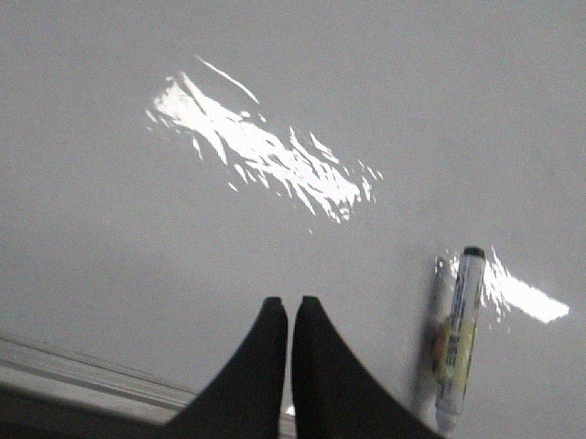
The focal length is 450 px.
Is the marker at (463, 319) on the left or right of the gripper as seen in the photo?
right
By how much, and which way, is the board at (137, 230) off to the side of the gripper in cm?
left: 6.8
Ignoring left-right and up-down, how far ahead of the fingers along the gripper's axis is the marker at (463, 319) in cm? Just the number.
14.0
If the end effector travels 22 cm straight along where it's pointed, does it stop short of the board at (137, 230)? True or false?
false
